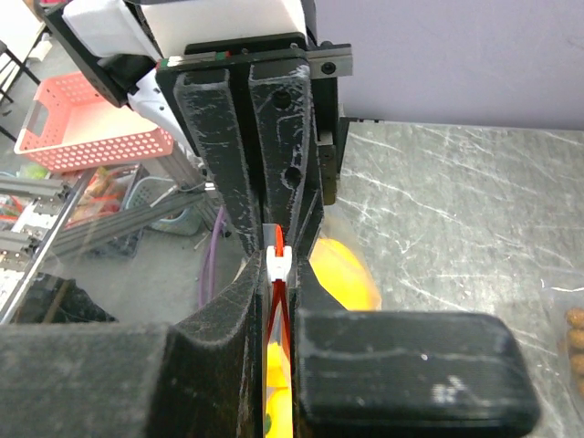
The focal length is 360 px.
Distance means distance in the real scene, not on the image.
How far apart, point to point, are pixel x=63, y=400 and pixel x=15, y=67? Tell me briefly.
Somewhere around 309.2 cm.
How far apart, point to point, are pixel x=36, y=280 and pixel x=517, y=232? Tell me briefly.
Somewhere around 82.3 cm.
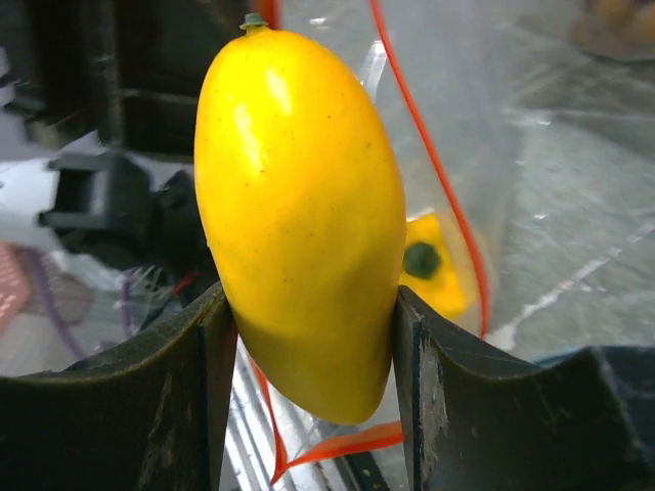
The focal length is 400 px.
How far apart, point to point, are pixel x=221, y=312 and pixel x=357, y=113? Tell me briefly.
Somewhere around 6.5 cm.
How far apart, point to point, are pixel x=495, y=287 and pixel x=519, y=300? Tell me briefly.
Somewhere around 1.8 cm.
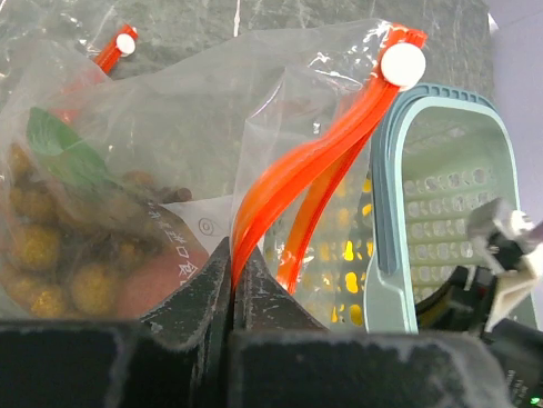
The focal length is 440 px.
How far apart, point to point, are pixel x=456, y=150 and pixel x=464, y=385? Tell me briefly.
Somewhere around 42.0 cm.
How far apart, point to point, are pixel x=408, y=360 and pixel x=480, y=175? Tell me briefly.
Somewhere around 41.7 cm.
